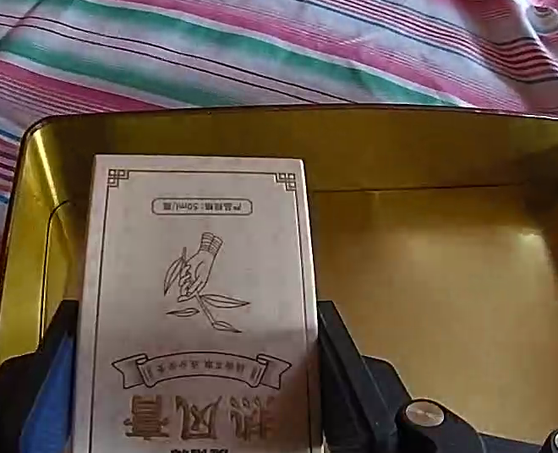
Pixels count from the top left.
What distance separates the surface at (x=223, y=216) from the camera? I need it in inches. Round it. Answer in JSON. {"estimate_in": 5}
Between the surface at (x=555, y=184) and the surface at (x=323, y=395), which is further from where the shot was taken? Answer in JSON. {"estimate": "surface at (x=555, y=184)"}
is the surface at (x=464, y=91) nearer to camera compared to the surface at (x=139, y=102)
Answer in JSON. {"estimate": false}
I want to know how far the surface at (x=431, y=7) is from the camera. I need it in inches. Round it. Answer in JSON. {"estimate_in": 13}
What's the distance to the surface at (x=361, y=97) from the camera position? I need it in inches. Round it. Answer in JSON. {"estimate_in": 10}
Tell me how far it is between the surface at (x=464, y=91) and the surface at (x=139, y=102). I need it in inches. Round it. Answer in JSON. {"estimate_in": 7}
